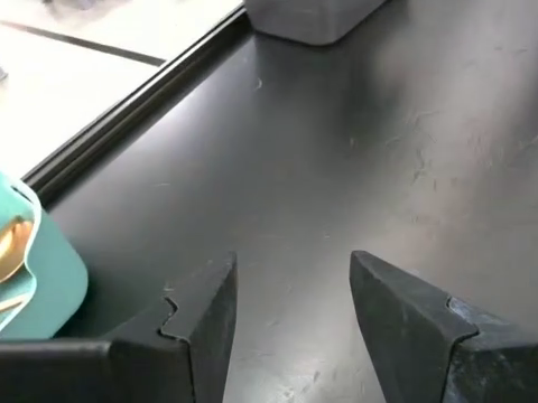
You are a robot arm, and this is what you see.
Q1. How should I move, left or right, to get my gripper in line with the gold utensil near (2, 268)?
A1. left

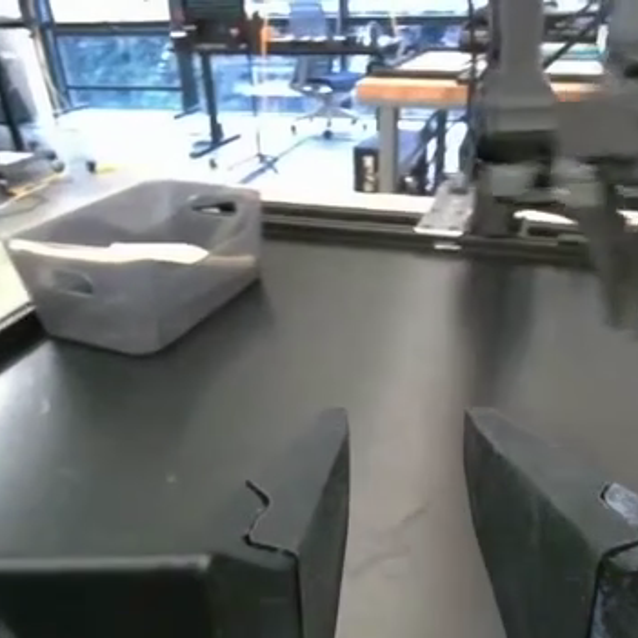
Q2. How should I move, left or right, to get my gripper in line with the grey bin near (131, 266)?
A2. left

